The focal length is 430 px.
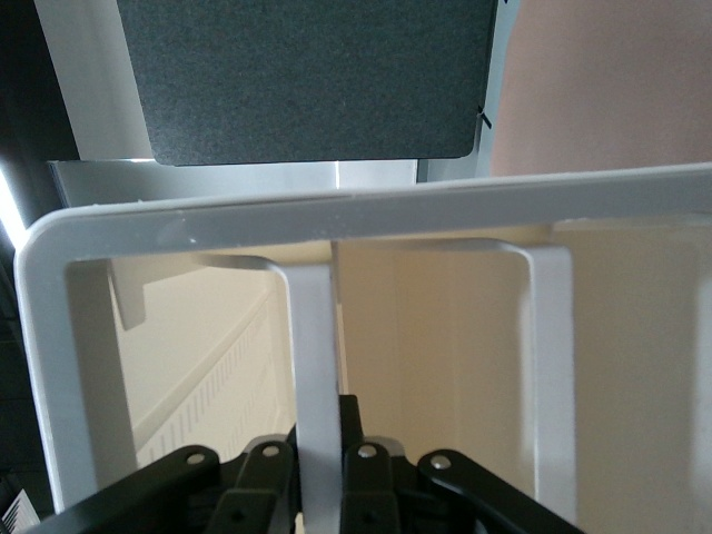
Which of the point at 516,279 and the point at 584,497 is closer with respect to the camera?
the point at 516,279

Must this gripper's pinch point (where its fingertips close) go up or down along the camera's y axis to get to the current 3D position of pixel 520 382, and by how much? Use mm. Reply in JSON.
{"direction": "up", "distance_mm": 27}

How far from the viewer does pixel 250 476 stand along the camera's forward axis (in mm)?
104

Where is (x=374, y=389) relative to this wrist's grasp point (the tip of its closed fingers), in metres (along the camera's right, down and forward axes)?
(0.019, 0.006, 0.084)

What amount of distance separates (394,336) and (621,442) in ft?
0.38

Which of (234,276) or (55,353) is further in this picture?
(234,276)

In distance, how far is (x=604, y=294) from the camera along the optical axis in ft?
0.59

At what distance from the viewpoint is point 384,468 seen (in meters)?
0.11

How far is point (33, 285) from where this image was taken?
10.4cm

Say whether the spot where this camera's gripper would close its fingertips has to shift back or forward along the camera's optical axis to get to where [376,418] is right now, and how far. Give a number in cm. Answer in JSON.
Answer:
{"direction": "forward", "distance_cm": 8.3}

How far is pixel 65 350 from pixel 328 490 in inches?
3.04

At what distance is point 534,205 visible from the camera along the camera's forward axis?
111 millimetres

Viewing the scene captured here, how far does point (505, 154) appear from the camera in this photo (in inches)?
20.67

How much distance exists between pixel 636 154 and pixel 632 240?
174 millimetres

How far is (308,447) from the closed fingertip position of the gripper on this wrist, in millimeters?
50

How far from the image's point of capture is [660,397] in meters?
0.17

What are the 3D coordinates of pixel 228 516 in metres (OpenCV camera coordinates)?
(-0.026, 0.049, 0.085)

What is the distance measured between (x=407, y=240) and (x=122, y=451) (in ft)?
0.34

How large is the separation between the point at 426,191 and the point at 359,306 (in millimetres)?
139

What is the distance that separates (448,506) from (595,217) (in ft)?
0.27

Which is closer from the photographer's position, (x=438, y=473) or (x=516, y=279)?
(x=438, y=473)

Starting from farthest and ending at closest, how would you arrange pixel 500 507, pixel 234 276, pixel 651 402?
pixel 234 276
pixel 651 402
pixel 500 507

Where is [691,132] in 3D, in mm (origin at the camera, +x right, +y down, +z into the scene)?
(201, -84, 259)

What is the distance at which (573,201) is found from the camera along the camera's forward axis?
11.2 centimetres

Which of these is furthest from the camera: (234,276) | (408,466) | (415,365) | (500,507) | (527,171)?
(527,171)

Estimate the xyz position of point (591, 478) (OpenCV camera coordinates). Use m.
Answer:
(0.101, 0.090, 0.186)

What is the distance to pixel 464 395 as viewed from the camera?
0.702 ft
